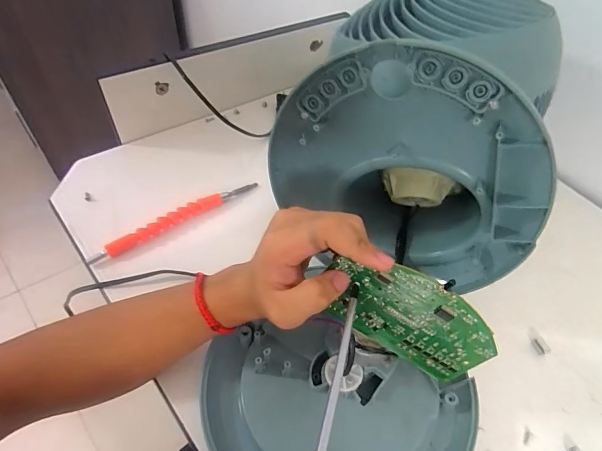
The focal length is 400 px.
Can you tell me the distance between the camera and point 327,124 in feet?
1.16

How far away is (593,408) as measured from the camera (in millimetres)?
354

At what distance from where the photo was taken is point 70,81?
1049mm

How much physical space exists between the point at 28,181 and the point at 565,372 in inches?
84.44

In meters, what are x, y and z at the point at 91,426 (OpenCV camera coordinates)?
(-0.508, 0.492, 0.965)

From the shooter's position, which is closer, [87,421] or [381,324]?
[381,324]

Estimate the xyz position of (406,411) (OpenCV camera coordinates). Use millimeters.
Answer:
(93, 163, 328)

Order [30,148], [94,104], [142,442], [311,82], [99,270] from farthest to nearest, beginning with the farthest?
[30,148]
[94,104]
[142,442]
[99,270]
[311,82]

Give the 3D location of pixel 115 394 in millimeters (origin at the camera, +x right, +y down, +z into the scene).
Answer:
(-162, 149, 348)

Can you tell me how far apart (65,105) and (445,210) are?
1.07m

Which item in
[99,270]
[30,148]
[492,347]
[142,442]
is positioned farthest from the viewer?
[30,148]

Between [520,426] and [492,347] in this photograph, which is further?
[520,426]

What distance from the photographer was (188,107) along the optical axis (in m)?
0.58

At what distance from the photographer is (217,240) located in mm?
458

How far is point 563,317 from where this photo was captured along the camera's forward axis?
0.42 metres

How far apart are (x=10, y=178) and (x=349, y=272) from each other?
6.852 feet

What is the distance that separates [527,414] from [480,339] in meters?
0.14

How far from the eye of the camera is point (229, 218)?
1.588 ft

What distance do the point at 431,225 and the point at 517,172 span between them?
0.445 ft

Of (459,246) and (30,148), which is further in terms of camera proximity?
(30,148)

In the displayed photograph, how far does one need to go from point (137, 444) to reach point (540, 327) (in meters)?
0.96

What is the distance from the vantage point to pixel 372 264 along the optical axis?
251 mm

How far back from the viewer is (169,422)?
3.313ft
